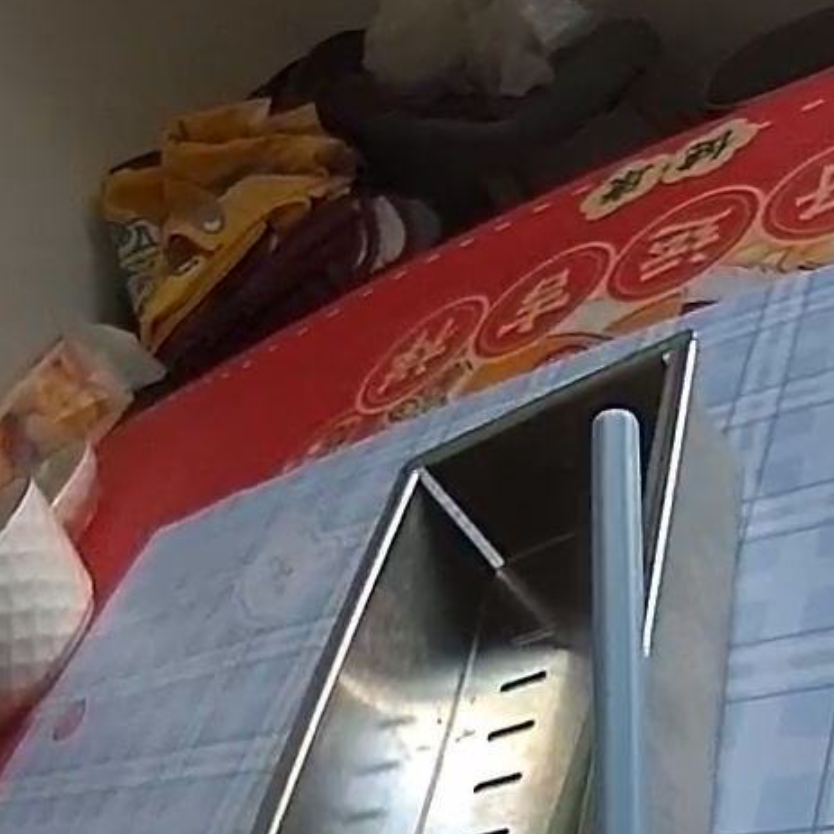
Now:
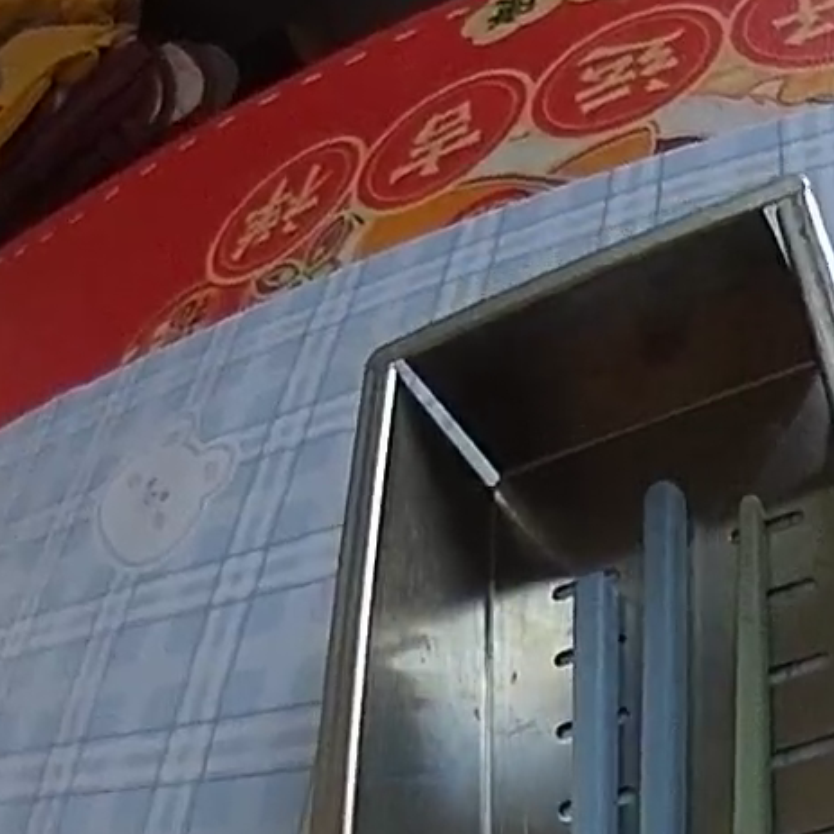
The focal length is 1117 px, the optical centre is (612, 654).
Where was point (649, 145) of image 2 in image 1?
[677, 308]
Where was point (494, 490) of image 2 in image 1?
[498, 571]
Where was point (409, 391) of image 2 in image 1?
[427, 493]
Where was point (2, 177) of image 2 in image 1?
[219, 307]
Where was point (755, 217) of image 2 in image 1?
[657, 364]
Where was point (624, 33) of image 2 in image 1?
[691, 211]
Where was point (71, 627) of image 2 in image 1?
[204, 666]
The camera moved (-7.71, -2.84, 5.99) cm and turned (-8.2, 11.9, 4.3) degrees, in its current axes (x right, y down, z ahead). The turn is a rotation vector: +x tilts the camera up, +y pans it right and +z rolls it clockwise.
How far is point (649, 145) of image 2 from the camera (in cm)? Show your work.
Match in image 1: (677, 308)
Lens distortion: too large to triangulate
Depth ≈ 29.9 cm
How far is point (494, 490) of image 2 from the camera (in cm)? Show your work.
Match in image 1: (498, 571)
Lens distortion: small
Without the rotation = (498, 571) rotated by (8.2, -11.9, -4.3) degrees = (237, 418)
Shift in x = 237 − 494 = -257 px
Pixels from centre = 237 − 612 = -375 px
Depth = (focal length × move right − pixels from centre × move ahead) / shift = (1117 × (-7.71) − (-375) × 5.99) / (-257) = (-8612.07 − (-2246.25)) / (-257) = -6365.82 / (-257) = 24.8 cm
